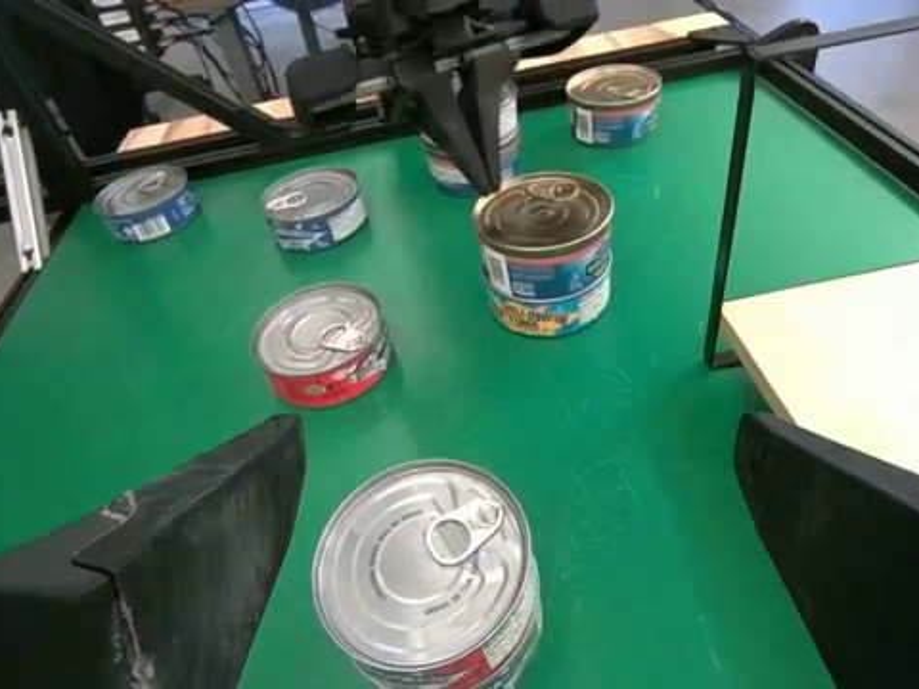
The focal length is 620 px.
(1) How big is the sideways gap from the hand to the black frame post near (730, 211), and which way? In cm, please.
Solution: 11.2 cm right
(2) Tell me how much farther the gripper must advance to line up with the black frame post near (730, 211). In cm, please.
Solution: 19.8 cm
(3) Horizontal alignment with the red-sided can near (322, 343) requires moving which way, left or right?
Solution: Left
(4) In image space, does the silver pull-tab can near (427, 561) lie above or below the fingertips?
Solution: Below
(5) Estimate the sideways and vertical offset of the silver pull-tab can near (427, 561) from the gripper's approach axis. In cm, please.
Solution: 2.7 cm left, 10.8 cm down
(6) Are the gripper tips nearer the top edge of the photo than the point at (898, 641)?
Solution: Yes
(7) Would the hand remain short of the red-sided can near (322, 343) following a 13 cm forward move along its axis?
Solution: Yes
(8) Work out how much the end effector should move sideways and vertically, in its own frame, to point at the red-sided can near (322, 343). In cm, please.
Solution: 10.2 cm left, 8.2 cm down
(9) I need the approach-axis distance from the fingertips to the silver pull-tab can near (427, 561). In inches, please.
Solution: 3.8 in
